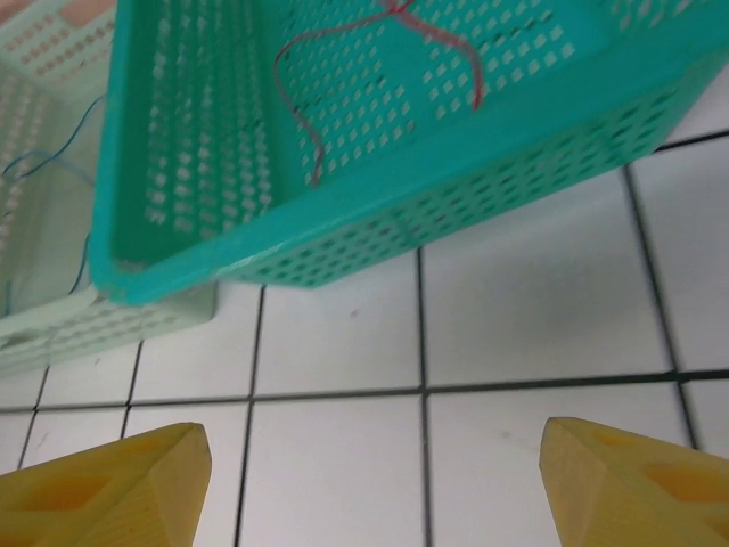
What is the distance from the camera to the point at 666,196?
19.1 centimetres

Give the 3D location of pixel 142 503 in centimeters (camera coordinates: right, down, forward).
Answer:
(-3.4, 3.5, 6.9)

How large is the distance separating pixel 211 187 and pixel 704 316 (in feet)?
0.75

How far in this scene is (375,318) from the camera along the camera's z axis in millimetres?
231

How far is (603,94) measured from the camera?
0.348ft

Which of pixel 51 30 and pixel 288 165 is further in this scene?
pixel 51 30

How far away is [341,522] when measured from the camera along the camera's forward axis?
202mm

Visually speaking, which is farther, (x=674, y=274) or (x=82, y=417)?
(x=82, y=417)

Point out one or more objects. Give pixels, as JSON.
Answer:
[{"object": "teal basket", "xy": [376, 218]}, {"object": "red cable", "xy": [299, 114]}]

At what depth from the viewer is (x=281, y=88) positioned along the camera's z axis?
1.070ft

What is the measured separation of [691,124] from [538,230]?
0.259ft

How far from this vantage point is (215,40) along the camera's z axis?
30.2 centimetres

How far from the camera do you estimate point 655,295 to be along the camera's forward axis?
180mm

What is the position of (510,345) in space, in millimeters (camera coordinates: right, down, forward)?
(64, 30, 197)

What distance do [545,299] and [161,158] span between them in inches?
7.49

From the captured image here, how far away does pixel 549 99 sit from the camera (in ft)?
0.36

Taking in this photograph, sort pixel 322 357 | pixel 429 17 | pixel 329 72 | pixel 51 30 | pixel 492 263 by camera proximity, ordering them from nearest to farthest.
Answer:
pixel 492 263, pixel 322 357, pixel 429 17, pixel 329 72, pixel 51 30

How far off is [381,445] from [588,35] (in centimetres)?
23.0
